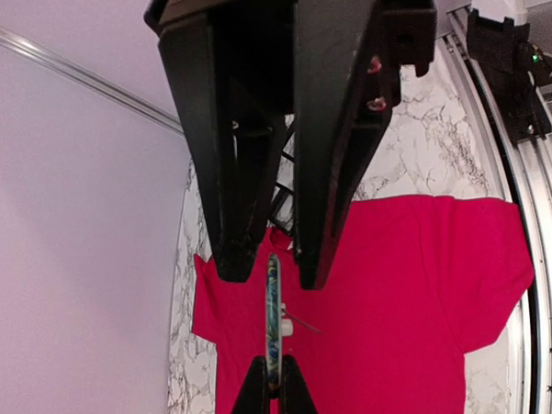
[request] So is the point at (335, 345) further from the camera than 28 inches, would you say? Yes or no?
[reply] no
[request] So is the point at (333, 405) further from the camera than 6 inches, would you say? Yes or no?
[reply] no
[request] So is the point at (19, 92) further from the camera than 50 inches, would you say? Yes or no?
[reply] no
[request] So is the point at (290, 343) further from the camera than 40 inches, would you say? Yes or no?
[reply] no
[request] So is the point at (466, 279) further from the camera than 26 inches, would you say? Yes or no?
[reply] no
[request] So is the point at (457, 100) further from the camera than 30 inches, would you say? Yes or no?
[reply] no
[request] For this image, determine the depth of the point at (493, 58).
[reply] about 11.5 inches
